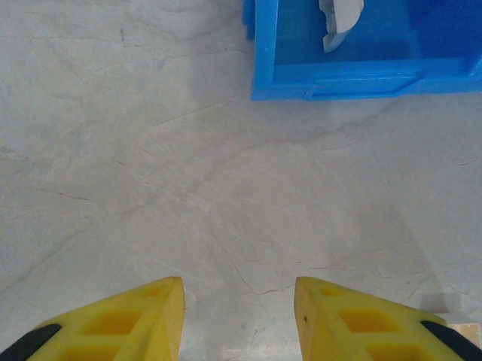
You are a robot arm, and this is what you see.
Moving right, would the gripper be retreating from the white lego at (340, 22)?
No.
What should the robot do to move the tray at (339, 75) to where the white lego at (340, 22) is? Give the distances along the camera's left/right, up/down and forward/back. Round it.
Right: 0.01 m, up: 0.05 m and forward: 0.02 m.
